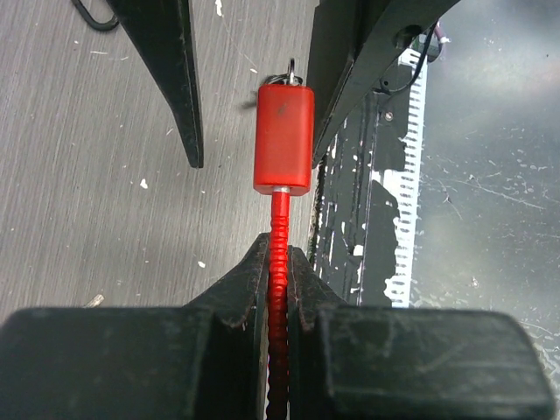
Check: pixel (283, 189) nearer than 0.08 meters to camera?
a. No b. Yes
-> a.
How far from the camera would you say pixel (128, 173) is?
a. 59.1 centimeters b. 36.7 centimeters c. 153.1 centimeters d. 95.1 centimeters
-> b.
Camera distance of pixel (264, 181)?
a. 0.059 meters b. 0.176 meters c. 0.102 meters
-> c.
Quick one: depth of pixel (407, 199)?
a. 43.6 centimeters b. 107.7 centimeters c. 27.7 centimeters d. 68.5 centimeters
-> a.
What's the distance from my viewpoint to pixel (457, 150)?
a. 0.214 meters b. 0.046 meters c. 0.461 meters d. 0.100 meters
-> c.
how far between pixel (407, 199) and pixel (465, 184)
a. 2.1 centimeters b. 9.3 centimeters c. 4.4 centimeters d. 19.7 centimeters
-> b.
